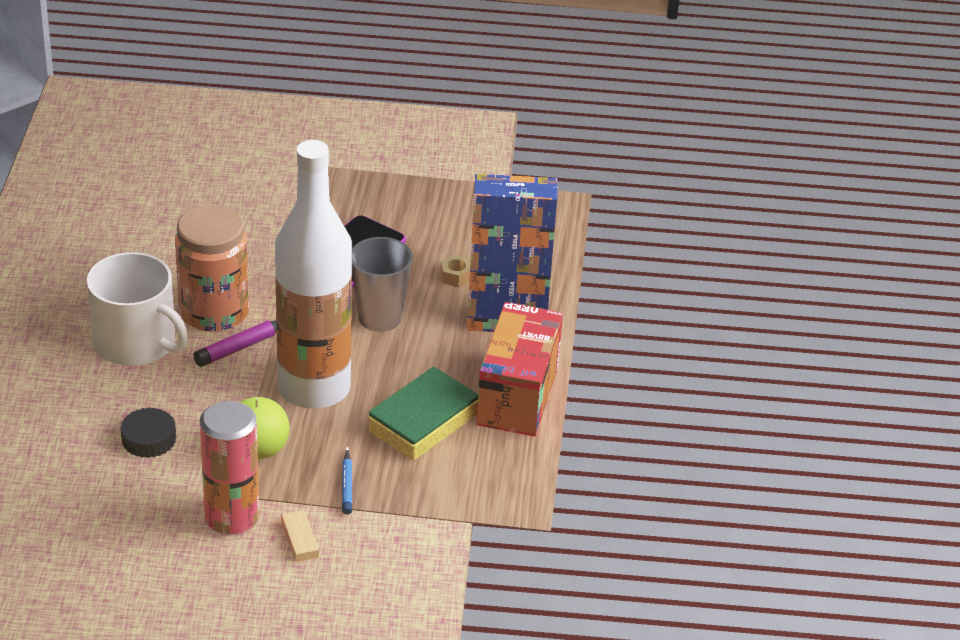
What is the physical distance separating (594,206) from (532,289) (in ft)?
4.50

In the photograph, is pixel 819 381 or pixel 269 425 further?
pixel 819 381

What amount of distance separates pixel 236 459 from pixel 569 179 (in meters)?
1.76

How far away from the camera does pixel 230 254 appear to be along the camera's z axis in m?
2.29

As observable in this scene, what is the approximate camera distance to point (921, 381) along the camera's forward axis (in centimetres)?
338.3

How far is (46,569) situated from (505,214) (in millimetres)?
586

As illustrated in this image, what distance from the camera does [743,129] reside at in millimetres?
3878

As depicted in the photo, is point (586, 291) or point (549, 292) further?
point (586, 291)

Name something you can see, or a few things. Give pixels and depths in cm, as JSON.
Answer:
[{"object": "nut", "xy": [455, 271], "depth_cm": 242.1}, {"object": "pen", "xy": [347, 484], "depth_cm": 217.0}]

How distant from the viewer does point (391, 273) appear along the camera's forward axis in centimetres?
230.5

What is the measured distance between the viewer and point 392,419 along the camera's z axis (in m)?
2.22

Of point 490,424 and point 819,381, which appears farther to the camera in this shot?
point 819,381

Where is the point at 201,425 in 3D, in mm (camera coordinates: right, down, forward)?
(-260, 98, 2052)

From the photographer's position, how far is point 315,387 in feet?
7.37

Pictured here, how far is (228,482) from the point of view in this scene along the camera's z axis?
2076mm

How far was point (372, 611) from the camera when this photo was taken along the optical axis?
2059 millimetres

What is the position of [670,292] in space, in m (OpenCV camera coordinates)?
(0.305, -0.044, 3.522)

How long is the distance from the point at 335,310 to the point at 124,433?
245 mm
